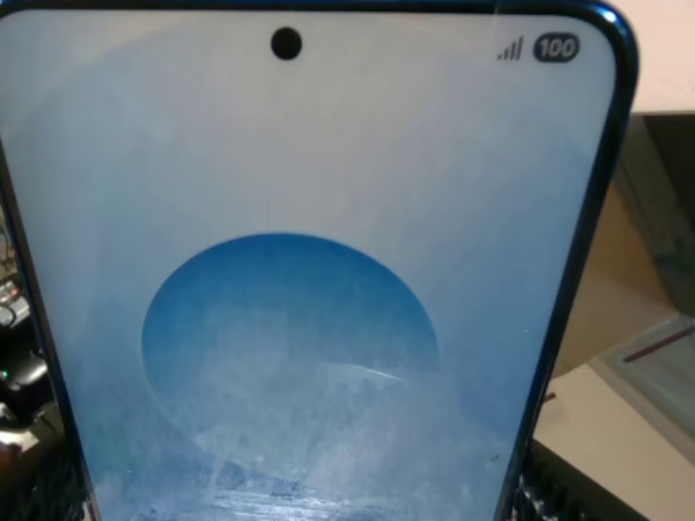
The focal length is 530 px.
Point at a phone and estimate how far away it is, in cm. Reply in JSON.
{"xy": [303, 166], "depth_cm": 6.6}
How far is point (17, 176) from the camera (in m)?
0.069
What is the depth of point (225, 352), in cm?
7.9
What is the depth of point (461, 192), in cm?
6.7
